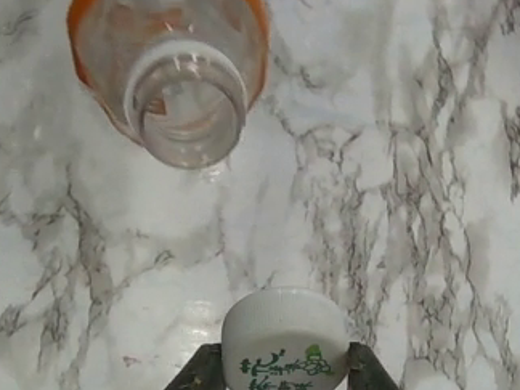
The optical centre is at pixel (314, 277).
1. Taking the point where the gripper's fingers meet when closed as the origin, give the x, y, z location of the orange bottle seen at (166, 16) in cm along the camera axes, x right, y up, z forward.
(-3.2, 8.7, 1.2)
